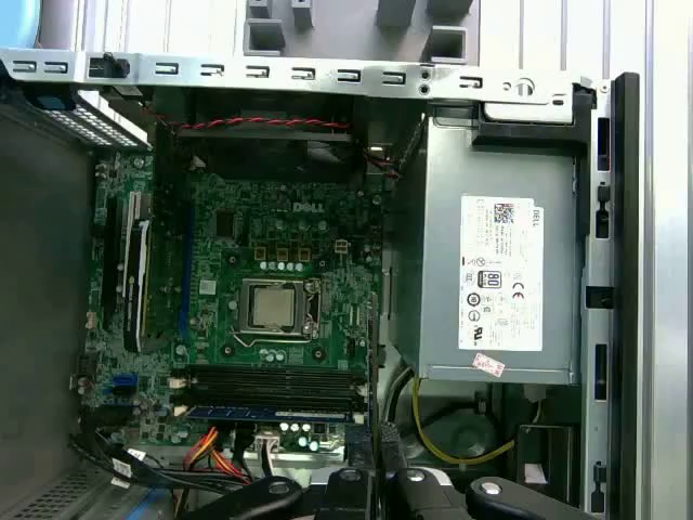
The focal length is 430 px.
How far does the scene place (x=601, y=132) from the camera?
212mm

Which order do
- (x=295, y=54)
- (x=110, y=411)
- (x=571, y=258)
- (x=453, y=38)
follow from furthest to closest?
(x=295, y=54), (x=453, y=38), (x=110, y=411), (x=571, y=258)

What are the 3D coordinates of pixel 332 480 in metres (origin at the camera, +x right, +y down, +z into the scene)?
(-0.003, 0.052, 0.103)

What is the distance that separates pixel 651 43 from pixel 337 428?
438 millimetres

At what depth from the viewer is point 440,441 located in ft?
1.188

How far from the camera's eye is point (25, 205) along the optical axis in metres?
0.287

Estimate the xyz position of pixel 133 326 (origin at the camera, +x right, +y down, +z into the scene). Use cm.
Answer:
(-14.0, 4.1, 28.4)

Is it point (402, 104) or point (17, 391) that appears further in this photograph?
point (17, 391)

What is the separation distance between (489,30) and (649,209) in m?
0.262

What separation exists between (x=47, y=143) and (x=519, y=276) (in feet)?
1.079

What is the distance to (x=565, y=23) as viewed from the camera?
1.280ft

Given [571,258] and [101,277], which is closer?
[571,258]

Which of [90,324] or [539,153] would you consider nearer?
[539,153]

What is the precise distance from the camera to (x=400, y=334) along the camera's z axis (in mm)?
292

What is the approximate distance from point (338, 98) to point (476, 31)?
0.242 m

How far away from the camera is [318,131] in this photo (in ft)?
0.721

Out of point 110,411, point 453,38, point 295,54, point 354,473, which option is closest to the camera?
point 354,473

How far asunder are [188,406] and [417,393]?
0.179 meters

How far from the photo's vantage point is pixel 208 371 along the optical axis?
348 mm

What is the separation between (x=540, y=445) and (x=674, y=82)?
0.363 m

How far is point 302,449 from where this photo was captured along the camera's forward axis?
34.8 cm

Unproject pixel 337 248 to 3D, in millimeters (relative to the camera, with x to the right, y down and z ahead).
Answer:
(-6, -13, 354)

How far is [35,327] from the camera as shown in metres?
0.299
